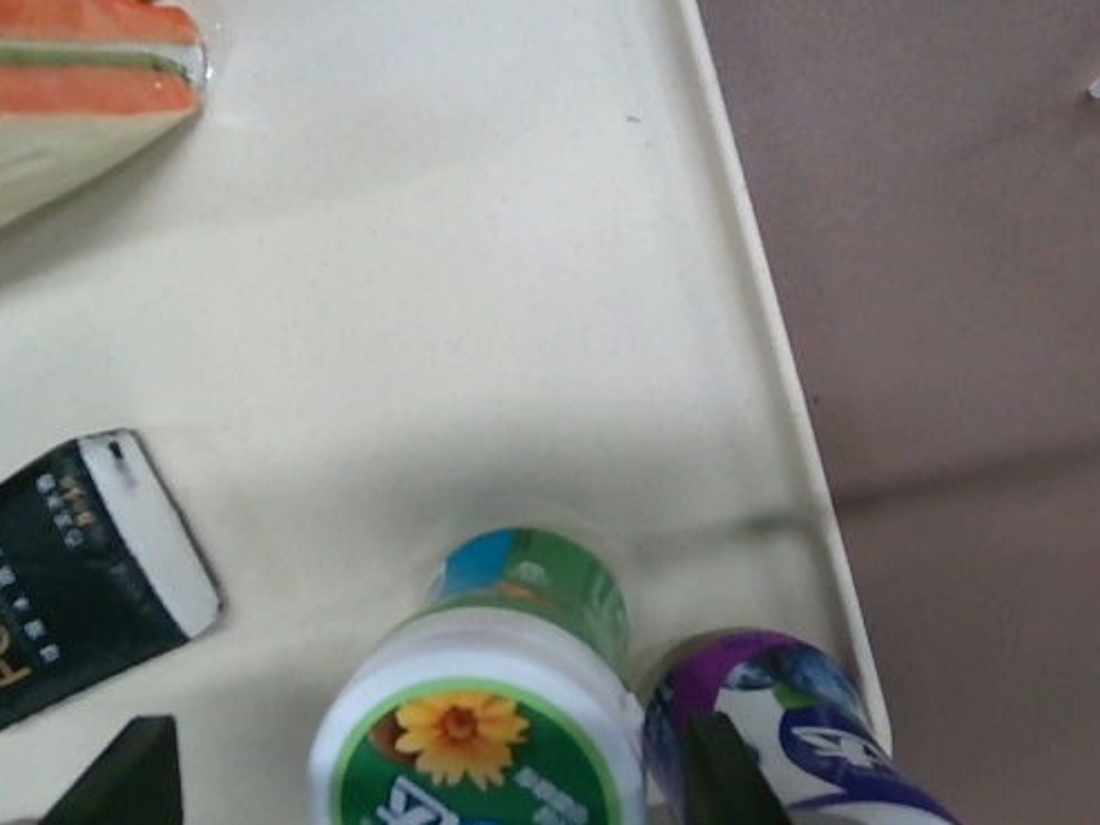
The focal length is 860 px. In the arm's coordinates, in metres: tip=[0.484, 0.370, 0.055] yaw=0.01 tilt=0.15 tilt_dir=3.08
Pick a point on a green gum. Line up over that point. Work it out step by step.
Green gum: pixel (485, 770)
Going straight down, the gripper lands at: (440, 722)
Offset right in the picture: about 0.011 m
Offset up in the picture: about 0.001 m
Picture right, in the arm's axes = (cos(yaw), sin(yaw)) = (cos(0.01), sin(0.01)) = (1.000, 0.010)
Picture up, in the arm's axes = (-sin(yaw), cos(yaw)) = (-0.010, 1.000)
Move = offset right * picture right + offset up * picture up = 0.011 * (1.000, 0.010) + 0.001 * (-0.010, 1.000) = (0.011, 0.001) m
Goal = tip + move = (0.484, 0.370) + (0.011, 0.001) = (0.495, 0.371) m
Length of the move = sqrt(0.011^2 + 0.001^2) = 0.011 m
Lined up to begin with (within 0.02 m)? 0.011 < 0.02, so yes
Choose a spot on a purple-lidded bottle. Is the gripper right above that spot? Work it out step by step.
Purple-lidded bottle: pixel (795, 752)
Going straight down, the gripper lands at: (440, 722)
Offset right in the picture: about 0.062 m
Offset up in the picture: about -0.004 m
Picture right, in the arm's axes = (cos(yaw), sin(yaw)) = (cos(0.01), sin(0.01)) = (1.000, 0.010)
Picture up, in the arm's axes = (-sin(yaw), cos(yaw)) = (-0.010, 1.000)
Move = offset right * picture right + offset up * picture up = 0.062 * (1.000, 0.010) + (-0.004) * (-0.010, 1.000) = (0.062, -0.003) m
Goal = tip + move = (0.484, 0.370) + (0.062, -0.003) = (0.546, 0.367) m
Length of the move = sqrt(0.062^2 + (-0.003)^2) = 0.062 m
Lined up (within 0.02 m)? 0.062 >= 0.02, so no
